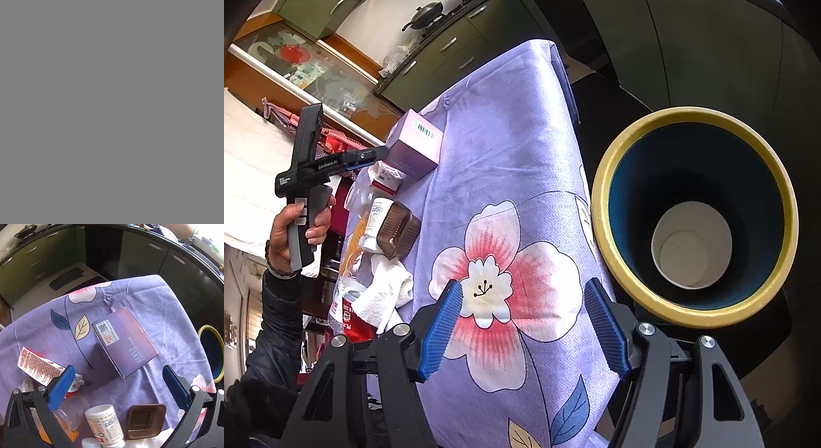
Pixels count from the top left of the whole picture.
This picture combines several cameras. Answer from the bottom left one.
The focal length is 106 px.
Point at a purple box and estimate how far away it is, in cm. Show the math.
Position in the image: (124, 343)
Edges: (107, 315), (140, 366)
Apparent size = sqrt((140 - 107)**2 + (366 - 315)**2) = 61 px
Actual size ~ 7.5 cm
Distance = focal length * actual size / apparent size = 106 * 7.5 / 61 = 13.0 cm
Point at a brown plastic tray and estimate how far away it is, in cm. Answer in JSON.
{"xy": [145, 420], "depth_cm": 15.0}
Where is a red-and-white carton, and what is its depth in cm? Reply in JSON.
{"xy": [38, 369], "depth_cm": 12.1}
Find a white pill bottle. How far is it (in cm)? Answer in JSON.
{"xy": [104, 424], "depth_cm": 10.9}
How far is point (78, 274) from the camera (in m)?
1.268
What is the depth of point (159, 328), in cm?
22.2
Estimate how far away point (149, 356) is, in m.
0.120
